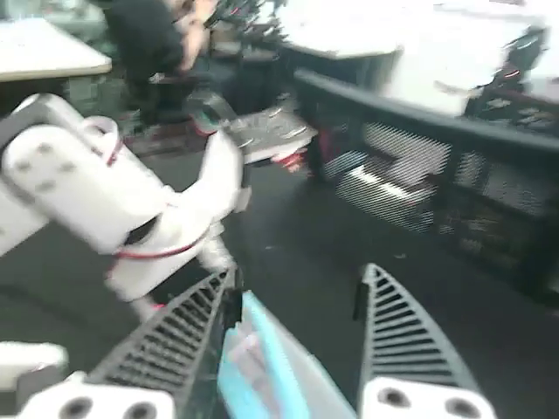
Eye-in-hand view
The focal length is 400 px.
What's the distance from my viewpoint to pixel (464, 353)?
Roughly 41.0 cm
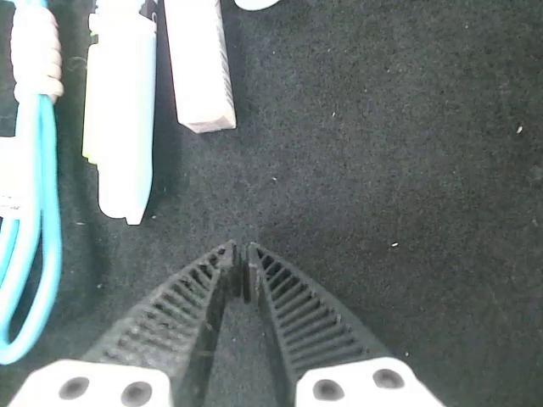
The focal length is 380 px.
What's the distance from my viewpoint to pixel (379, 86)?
Roughly 14.0 cm
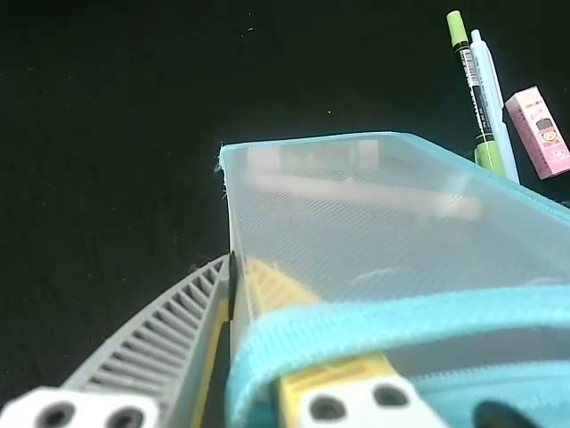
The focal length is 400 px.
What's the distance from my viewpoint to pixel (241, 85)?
Roughly 40.6 cm
